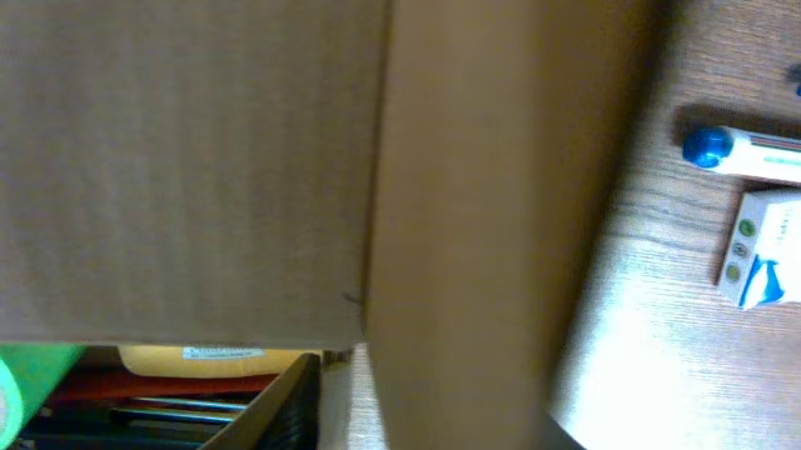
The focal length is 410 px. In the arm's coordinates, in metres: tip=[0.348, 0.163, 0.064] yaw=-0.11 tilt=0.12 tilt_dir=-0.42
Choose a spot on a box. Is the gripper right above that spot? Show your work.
Box: pixel (760, 268)
Where the gripper would land: (378, 240)
Gap right in the image ≈ 0.159 m
Gap up in the image ≈ -0.019 m
Image right, in the arm's axes = (cos(yaw), sin(yaw)) = (cos(-0.11), sin(-0.11)) = (0.994, -0.110)
Image up, in the arm's axes = (-sin(yaw), cos(yaw)) = (0.110, 0.994)
Move = gap right × image right + gap up × image up = 0.159 × (0.994, -0.110) + (-0.019) × (0.110, 0.994) = (0.156, -0.036) m
Target = tip + move = (0.348, 0.163) + (0.156, -0.036) = (0.504, 0.127) m
Distance to move = √(0.156² + (-0.036)²) = 0.160 m
Lined up (within 0.02 m)? 0.160 ≥ 0.02, so no
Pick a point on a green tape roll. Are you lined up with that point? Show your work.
Green tape roll: pixel (34, 364)
Where the gripper would land: (378, 240)
Gap right in the image ≈ -0.108 m
Gap up in the image ≈ -0.021 m
Image right, in the arm's axes = (cos(yaw), sin(yaw)) = (cos(-0.11), sin(-0.11)) = (0.994, -0.110)
Image up, in the arm's axes = (-sin(yaw), cos(yaw)) = (0.110, 0.994)
Move = gap right × image right + gap up × image up = -0.108 × (0.994, -0.110) + (-0.021) × (0.110, 0.994) = (-0.110, -0.009) m
Target = tip + move = (0.348, 0.163) + (-0.110, -0.009) = (0.238, 0.154) m
Distance to move = √((-0.110)² + (-0.009)²) = 0.110 m
Lined up (within 0.02 m)? 0.110 ≥ 0.02, so no
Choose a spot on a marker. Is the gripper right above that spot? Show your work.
Marker: pixel (727, 150)
Where the gripper would land: (378, 240)
Gap right in the image ≈ 0.123 m
Gap up in the image ≈ 0.033 m
Image right, in the arm's axes = (cos(yaw), sin(yaw)) = (cos(-0.11), sin(-0.11)) = (0.994, -0.110)
Image up, in the arm's axes = (-sin(yaw), cos(yaw)) = (0.110, 0.994)
Move = gap right × image right + gap up × image up = 0.123 × (0.994, -0.110) + 0.033 × (0.110, 0.994) = (0.126, 0.019) m
Target = tip + move = (0.348, 0.163) + (0.126, 0.019) = (0.474, 0.182) m
Distance to move = √(0.126² + 0.019²) = 0.127 m
Lined up (within 0.02 m)? 0.127 ≥ 0.02, so no
